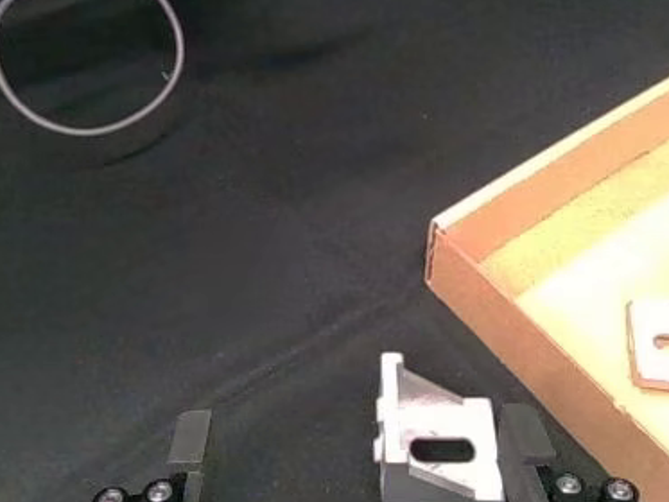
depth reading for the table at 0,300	0.288 m
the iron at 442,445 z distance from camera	0.247 m
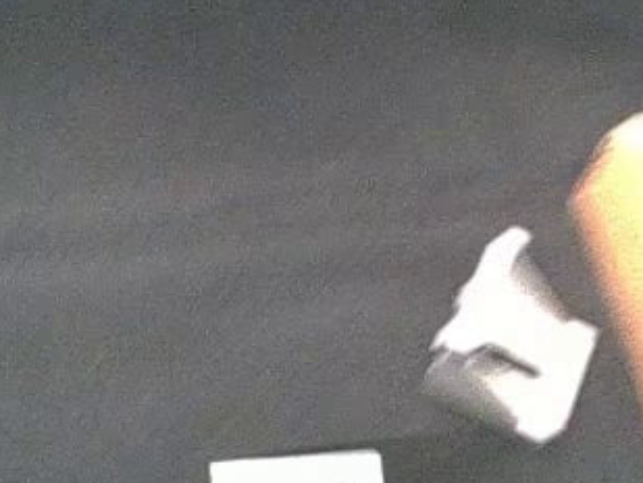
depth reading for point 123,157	0.278 m
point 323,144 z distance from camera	0.287 m
